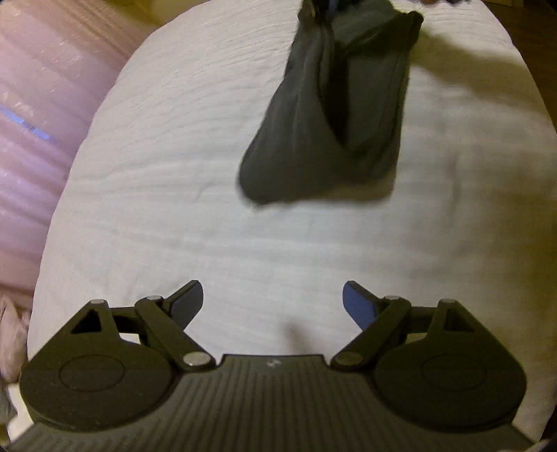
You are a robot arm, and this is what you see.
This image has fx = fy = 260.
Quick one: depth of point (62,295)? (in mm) 537 millimeters
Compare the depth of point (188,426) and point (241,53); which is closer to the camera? point (188,426)
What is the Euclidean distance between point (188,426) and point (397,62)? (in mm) 357 millimeters
